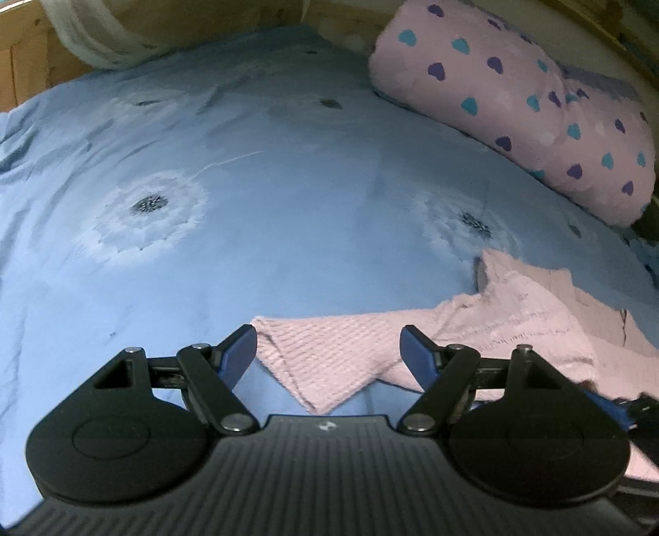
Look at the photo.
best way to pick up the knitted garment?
pinch a fold and lift gently
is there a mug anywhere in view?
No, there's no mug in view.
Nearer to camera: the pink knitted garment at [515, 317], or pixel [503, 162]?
The pink knitted garment at [515, 317].
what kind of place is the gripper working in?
on a bed
